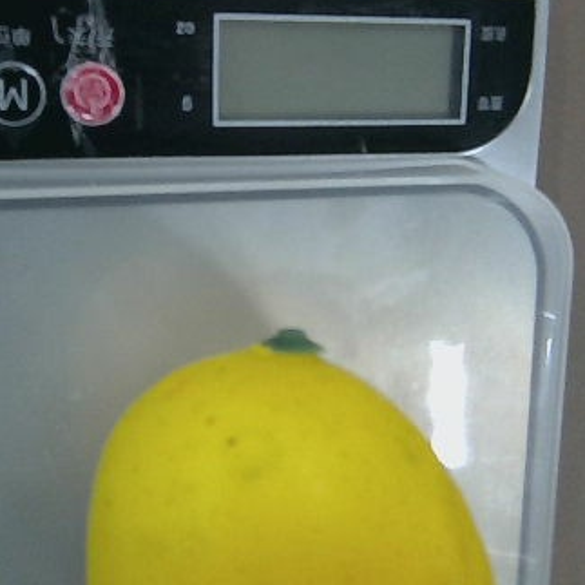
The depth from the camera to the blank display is 18 centimetres.
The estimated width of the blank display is 2 centimetres.
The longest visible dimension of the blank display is 6 centimetres.
